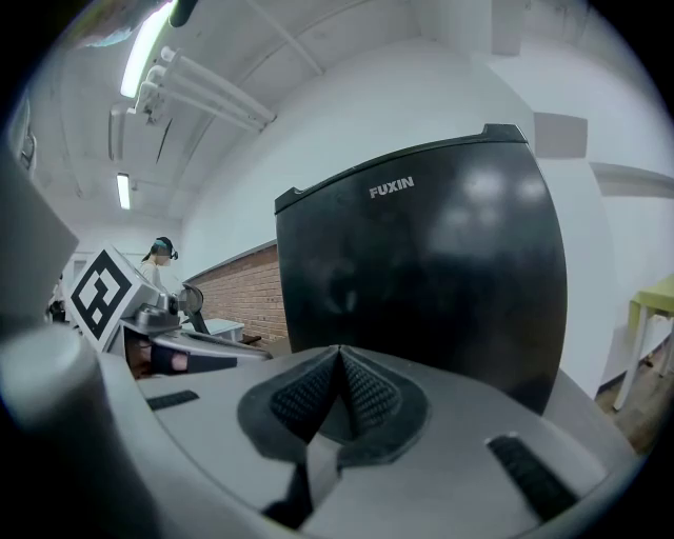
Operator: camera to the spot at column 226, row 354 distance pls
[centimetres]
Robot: 10.4 cm
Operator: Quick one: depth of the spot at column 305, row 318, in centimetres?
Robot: 23.5 cm
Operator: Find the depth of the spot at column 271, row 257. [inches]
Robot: 54.8 in
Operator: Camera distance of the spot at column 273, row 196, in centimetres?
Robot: 119.8 cm
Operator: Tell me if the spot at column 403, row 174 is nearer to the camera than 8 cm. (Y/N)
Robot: N
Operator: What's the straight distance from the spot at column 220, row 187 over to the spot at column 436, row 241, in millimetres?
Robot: 2659 mm
